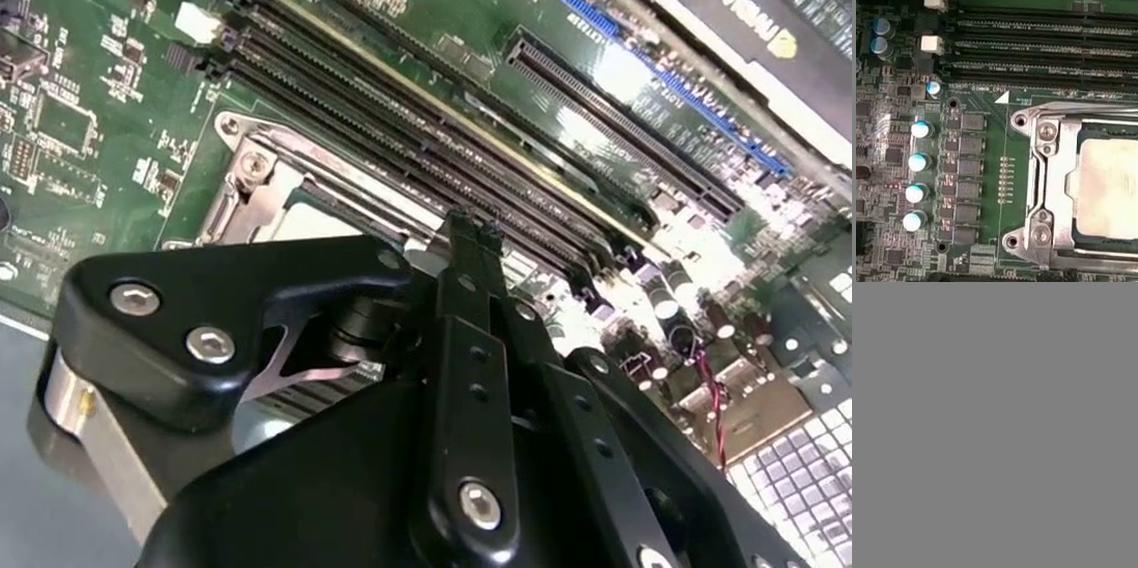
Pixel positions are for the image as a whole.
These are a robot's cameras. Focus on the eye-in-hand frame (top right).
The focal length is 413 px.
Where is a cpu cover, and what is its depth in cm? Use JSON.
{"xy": [1051, 191], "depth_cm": 18.3}
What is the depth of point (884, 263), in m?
0.187
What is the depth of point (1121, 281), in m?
0.183
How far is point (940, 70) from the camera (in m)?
0.182
